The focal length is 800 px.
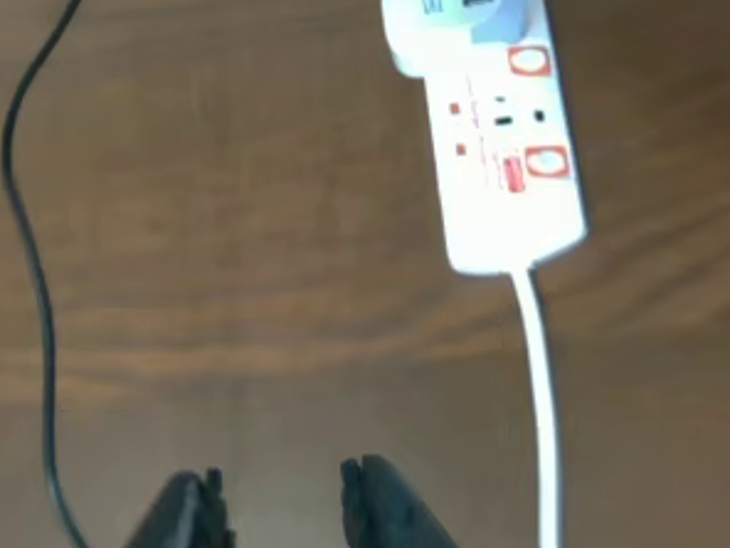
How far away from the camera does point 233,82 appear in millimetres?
456

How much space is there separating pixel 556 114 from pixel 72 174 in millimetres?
272

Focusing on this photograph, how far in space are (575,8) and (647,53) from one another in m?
0.04

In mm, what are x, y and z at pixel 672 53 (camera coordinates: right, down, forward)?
(155, -113, 428)

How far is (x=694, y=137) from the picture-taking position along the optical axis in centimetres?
41.8

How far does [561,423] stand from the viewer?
399 mm

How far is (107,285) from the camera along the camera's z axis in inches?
17.37

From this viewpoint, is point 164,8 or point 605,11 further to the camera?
point 164,8

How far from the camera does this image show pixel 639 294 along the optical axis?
0.41 m

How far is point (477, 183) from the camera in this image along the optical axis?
0.40 meters

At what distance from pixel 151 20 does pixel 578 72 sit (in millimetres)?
248

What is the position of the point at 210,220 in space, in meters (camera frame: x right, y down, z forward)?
(-0.087, -0.030, 0.441)

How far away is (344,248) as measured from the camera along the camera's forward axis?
0.43m

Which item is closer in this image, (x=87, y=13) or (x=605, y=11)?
(x=605, y=11)

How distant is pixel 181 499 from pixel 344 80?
38.8cm

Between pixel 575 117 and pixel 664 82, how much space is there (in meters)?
0.05

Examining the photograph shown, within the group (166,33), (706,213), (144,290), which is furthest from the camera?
(166,33)

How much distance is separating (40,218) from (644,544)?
0.36 meters

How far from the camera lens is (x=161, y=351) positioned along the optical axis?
43.0 centimetres

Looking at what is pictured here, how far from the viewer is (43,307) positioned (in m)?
0.44

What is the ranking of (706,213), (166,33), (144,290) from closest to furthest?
1. (706,213)
2. (144,290)
3. (166,33)

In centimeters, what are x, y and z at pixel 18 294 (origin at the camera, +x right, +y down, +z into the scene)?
(-20.3, 1.3, 44.7)

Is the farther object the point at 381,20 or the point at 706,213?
the point at 381,20
